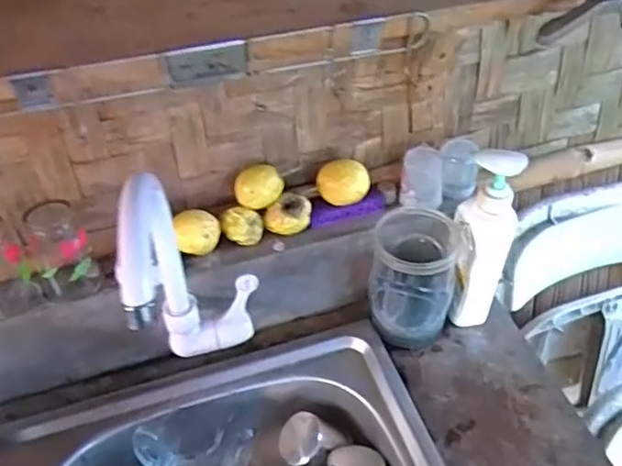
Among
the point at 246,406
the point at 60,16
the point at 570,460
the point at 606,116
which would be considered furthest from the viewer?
the point at 606,116

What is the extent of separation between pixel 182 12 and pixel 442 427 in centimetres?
50.1

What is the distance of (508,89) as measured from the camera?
0.802 metres

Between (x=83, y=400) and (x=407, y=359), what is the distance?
38.9 centimetres

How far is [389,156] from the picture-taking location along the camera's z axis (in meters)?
0.791

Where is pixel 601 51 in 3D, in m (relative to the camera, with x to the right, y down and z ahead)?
(0.385, -0.240, 0.819)

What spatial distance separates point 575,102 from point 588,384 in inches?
17.58

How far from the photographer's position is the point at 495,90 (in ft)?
2.599

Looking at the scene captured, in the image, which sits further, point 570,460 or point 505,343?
point 505,343

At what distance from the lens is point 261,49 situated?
46.6 cm

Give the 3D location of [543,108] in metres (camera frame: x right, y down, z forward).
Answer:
(0.316, -0.169, 0.837)

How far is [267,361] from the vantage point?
0.741 metres

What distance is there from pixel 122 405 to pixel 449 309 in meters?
0.415

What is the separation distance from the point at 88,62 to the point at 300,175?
1.145ft

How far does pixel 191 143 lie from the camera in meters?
0.712

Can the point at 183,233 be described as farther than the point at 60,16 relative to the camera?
Yes

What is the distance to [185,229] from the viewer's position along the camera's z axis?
700 millimetres

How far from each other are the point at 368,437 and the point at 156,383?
0.263 meters

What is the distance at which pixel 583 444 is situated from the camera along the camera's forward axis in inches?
25.98

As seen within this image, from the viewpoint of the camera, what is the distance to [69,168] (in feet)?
2.227

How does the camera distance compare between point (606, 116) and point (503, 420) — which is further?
point (606, 116)

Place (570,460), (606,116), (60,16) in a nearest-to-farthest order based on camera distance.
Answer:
(60,16) → (570,460) → (606,116)

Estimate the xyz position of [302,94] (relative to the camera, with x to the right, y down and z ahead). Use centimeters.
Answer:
(-1.0, -16.1, 71.8)
